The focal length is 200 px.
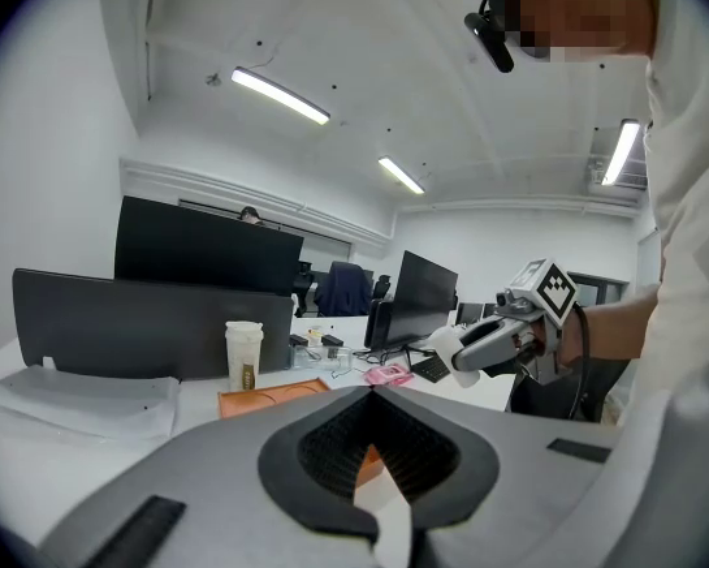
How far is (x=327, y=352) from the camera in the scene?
2.333ft

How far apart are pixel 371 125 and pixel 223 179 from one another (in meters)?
2.39

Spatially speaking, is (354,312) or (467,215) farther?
(467,215)

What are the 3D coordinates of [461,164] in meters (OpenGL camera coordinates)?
(1.946, 2.236, -3.018)

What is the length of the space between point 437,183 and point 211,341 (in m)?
4.69

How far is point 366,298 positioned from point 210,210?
313.4 cm

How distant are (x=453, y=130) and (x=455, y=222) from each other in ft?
6.09

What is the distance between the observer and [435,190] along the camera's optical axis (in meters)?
4.04

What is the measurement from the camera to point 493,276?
122.35 inches

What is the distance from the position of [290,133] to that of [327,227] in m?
1.89

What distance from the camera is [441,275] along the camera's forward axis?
914 mm

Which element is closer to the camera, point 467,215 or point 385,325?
point 385,325

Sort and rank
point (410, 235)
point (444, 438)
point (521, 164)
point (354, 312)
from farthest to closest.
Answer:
1. point (410, 235)
2. point (521, 164)
3. point (354, 312)
4. point (444, 438)

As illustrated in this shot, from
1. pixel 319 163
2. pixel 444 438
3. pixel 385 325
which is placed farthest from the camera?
pixel 319 163

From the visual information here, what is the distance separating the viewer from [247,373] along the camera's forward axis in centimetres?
41.3

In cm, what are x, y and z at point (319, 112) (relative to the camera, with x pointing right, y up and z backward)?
(-44.4, 201.2, -188.0)

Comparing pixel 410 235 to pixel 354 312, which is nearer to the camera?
pixel 354 312

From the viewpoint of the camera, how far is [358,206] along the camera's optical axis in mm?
4220

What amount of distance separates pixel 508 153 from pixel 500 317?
12.312ft

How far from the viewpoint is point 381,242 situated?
4.83m

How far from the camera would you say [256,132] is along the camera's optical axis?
2.70m

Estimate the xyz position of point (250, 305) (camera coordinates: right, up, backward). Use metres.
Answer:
(-0.298, -0.061, -0.530)

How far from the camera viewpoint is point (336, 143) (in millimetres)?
3178
